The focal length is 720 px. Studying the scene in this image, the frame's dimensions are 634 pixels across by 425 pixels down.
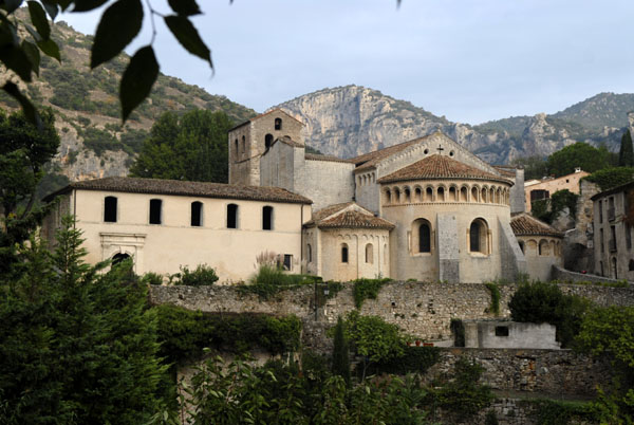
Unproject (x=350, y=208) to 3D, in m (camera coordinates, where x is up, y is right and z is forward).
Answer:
(0.20, 1.77, 38.41)

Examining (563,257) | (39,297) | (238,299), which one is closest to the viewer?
(39,297)

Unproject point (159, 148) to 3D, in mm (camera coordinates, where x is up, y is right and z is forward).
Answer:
(5263, -13005, 59469)

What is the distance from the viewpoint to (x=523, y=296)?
29.0 meters

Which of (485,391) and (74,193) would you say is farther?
(74,193)

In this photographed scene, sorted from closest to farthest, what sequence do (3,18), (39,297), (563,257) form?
(3,18) < (39,297) < (563,257)

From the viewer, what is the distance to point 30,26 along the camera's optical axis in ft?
8.20

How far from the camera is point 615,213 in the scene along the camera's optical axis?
42719mm

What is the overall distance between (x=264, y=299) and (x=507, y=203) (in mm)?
16431

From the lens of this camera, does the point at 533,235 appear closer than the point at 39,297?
No

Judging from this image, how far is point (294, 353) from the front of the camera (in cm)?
2675

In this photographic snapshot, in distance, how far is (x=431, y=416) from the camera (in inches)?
903

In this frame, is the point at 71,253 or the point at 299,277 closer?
the point at 71,253

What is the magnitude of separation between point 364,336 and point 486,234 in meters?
14.4

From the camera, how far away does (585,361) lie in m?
25.1

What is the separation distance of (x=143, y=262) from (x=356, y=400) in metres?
25.9

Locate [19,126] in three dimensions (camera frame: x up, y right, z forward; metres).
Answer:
(4.71, -16.28, 39.53)

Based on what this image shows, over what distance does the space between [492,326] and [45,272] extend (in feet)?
56.6

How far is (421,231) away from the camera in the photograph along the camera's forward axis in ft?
126

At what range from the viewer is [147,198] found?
35.4 metres

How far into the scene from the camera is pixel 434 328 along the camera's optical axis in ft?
105

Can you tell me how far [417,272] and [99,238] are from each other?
16163 mm

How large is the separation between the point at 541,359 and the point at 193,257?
17673 mm
